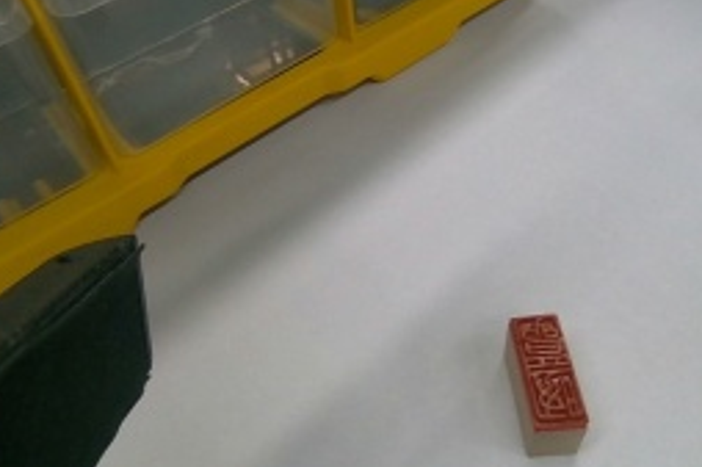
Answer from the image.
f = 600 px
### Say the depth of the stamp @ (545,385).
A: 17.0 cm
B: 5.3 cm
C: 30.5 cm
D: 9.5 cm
A

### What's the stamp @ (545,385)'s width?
1.7 cm

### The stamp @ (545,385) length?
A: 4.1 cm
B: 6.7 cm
A

